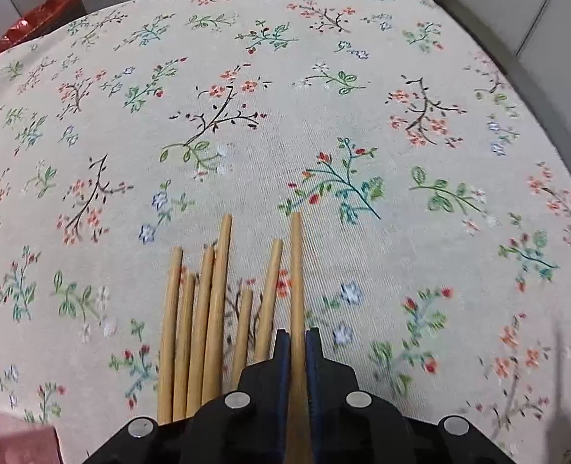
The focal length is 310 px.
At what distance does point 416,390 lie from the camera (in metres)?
0.110

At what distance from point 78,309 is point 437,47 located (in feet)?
0.931

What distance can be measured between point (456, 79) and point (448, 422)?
20.3 centimetres

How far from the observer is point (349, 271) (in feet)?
0.429

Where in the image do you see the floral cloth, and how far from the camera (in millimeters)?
(253,107), 164 millimeters

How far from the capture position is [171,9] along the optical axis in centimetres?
21.4

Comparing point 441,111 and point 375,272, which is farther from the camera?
point 441,111

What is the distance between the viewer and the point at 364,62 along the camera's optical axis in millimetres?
175

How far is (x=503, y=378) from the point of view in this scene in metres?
0.106

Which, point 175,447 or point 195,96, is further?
point 195,96

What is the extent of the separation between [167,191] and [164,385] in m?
0.093

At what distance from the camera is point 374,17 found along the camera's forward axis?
0.195 metres

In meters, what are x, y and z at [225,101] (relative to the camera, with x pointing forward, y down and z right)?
(0.168, -0.076, -0.035)

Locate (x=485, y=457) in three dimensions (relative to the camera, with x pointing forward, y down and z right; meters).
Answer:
(0.044, 0.048, 0.044)

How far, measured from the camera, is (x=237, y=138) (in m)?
0.158

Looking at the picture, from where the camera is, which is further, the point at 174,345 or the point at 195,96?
the point at 195,96

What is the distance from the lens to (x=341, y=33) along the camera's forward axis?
18.7 cm

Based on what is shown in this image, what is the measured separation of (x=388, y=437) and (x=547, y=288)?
0.132 metres
